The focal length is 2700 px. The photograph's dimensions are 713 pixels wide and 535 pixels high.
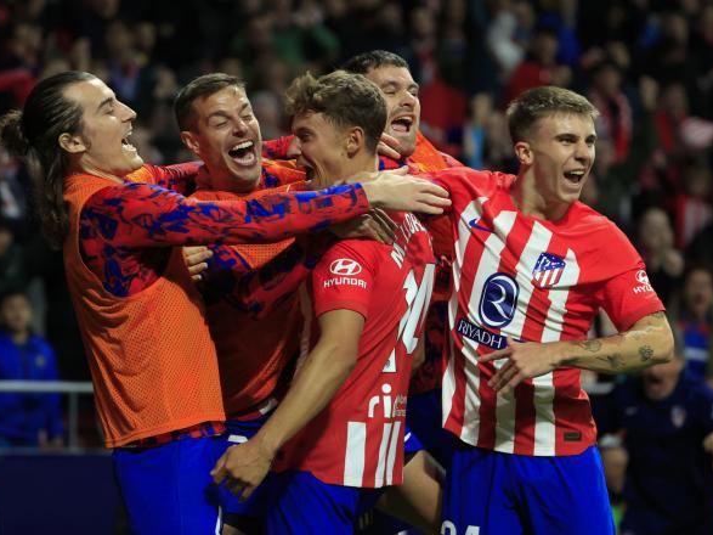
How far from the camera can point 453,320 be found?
1087 centimetres

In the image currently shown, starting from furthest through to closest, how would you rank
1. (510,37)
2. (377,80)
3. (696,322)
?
(510,37)
(696,322)
(377,80)

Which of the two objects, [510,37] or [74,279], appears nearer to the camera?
[74,279]

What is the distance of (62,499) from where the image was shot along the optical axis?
18.4m

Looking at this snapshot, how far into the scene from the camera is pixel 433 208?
10186 millimetres

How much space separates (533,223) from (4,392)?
25.8 ft

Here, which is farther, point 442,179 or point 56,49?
point 56,49

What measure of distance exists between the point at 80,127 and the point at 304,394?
1.50 metres

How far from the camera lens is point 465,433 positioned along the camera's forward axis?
10.8 m

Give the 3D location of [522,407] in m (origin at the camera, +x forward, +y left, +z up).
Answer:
(10.67, -0.66, -0.55)

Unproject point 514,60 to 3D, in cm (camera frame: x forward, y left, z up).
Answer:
(2838, -166, 218)

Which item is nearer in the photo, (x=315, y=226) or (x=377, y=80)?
(x=315, y=226)

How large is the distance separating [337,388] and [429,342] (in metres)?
2.80

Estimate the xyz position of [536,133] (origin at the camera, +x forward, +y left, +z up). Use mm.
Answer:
(10786, -719, 537)

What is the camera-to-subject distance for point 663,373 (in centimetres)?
1693

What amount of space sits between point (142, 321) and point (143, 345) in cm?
9

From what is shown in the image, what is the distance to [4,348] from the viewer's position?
18.3 m

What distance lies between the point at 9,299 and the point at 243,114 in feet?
23.7

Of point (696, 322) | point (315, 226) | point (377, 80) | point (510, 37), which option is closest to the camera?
point (315, 226)

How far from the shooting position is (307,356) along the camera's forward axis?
9.80m

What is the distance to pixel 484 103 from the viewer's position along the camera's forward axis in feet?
85.0

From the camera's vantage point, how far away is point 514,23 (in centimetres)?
2892

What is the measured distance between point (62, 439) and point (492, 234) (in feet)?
27.7
